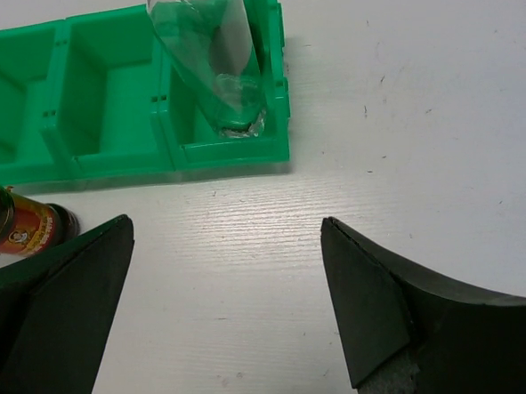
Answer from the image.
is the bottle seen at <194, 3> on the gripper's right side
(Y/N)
N.
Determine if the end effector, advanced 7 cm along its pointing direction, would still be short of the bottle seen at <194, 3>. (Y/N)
Y.
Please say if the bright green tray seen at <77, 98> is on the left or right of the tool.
left
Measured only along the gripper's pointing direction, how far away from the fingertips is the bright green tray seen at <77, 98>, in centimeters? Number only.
24.1
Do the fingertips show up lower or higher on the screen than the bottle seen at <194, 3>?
Lower.
